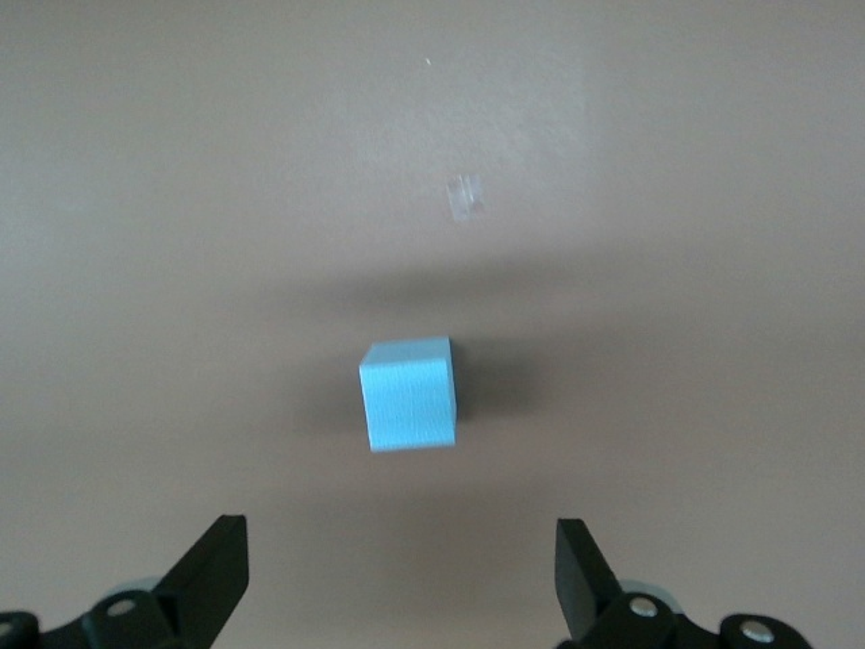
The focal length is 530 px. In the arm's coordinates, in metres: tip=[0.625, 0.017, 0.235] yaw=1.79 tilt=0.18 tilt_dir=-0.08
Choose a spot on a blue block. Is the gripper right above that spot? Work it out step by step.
Blue block: pixel (408, 396)
Where the gripper would land: (440, 327)
Offset right in the picture ~ -0.018 m
Offset up in the picture ~ -0.031 m
Picture right, in the arm's axes = (cos(yaw), sin(yaw)) = (cos(1.79), sin(1.79)) = (-0.217, 0.976)
Picture up, in the arm's axes = (-sin(yaw), cos(yaw)) = (-0.976, -0.217)
Move = offset right * picture right + offset up * picture up = -0.018 * (-0.217, 0.976) + (-0.031) * (-0.976, -0.217) = (0.034, -0.011) m
Target = tip + move = (0.625, 0.017) + (0.034, -0.011) = (0.659, 0.006) m
Distance to move = sqrt(0.034**2 + (-0.011)**2) = 0.036 m
Lined up (within 0.02 m)? 0.036 >= 0.02, so no
